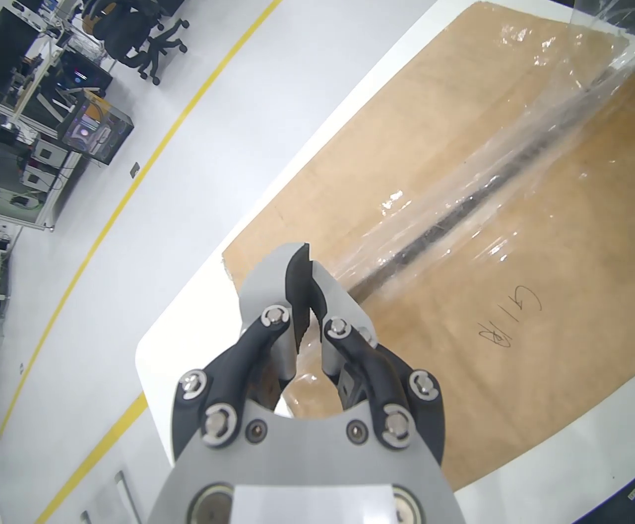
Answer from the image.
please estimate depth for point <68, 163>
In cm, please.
221.9
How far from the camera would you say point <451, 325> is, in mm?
140
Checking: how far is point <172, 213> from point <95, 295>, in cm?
102.6
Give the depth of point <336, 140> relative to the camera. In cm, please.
20.4
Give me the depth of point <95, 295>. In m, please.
1.819
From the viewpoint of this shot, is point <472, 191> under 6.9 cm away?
no
